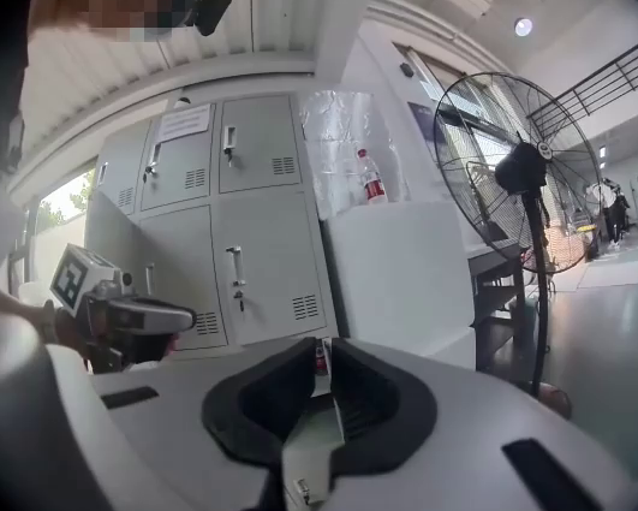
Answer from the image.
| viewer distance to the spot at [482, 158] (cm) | 170.2 |
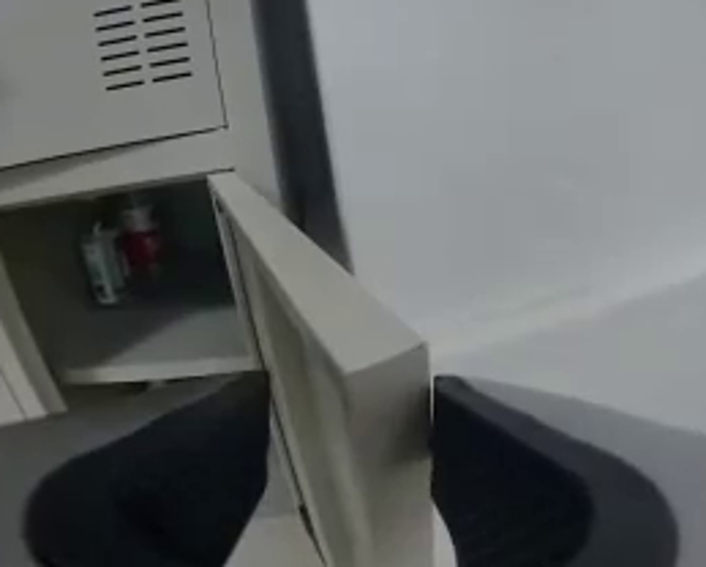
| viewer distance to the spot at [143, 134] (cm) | 27.4 |
